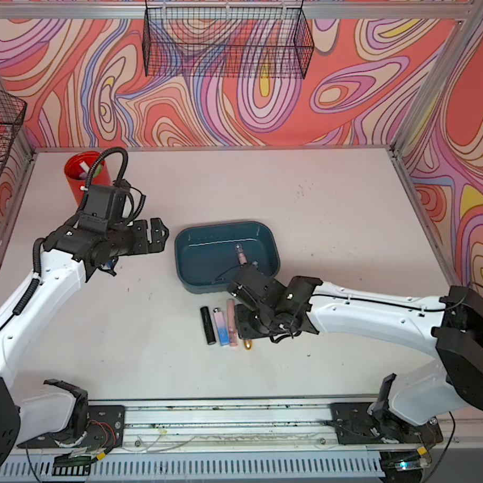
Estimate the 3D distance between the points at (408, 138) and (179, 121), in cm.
71.6
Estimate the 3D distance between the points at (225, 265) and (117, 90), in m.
0.57
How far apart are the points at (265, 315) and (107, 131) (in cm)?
77.5
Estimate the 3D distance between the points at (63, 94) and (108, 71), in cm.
15.9
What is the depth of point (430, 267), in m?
0.98
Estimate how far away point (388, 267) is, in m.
0.97
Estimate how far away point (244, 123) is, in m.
1.21
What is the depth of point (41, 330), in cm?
49.0
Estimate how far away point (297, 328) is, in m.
0.60
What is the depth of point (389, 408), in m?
0.64
